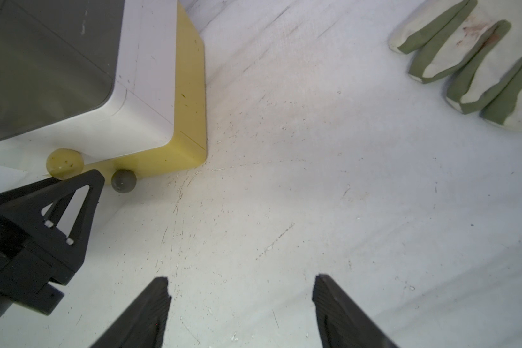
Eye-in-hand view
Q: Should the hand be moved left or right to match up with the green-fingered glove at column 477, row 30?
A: Should be right.
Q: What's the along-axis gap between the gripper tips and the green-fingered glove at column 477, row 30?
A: Roughly 0.183 m ahead of the tips.
